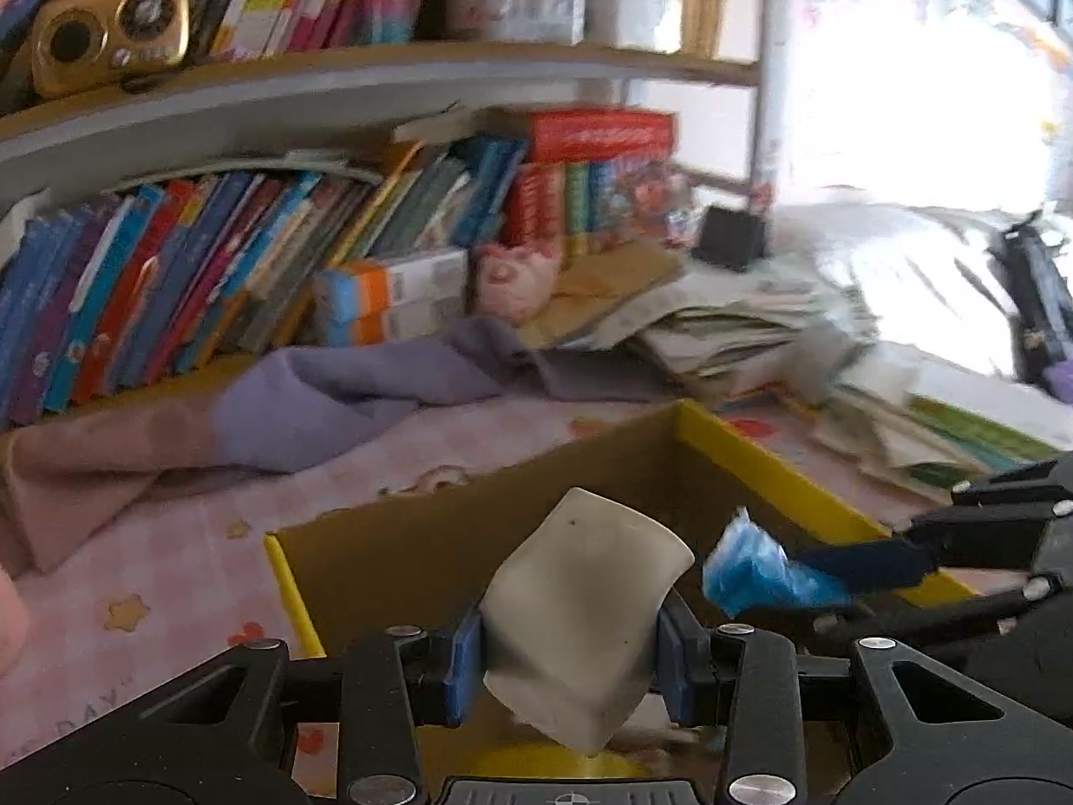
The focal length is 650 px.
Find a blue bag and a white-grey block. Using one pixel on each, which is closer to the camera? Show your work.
Blue bag: pixel (755, 580), depth ≈ 19.9 cm
White-grey block: pixel (578, 619), depth ≈ 12.8 cm
Depths: 12.8 < 19.9
Closer to the camera: white-grey block
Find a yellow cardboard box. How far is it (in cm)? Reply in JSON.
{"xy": [781, 485], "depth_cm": 31.5}
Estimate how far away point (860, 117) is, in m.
1.243
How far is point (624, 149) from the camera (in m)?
0.744
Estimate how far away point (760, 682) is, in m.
0.084
